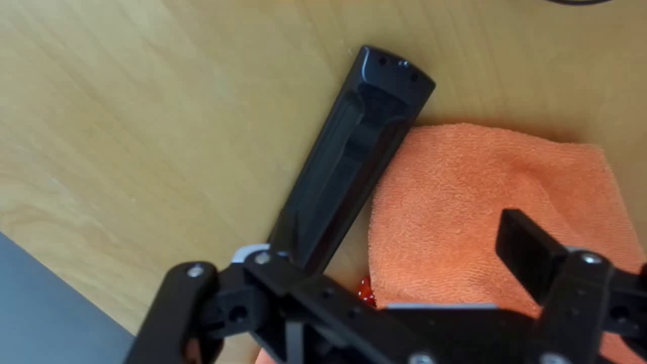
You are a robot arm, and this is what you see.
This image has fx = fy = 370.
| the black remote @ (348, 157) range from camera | 230 millimetres. |
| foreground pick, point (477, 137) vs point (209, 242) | Point (477, 137). |
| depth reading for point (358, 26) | 215 millimetres. |
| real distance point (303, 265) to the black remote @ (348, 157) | 92 millimetres. |
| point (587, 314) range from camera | 84 millimetres. |
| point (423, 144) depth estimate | 232 millimetres. |
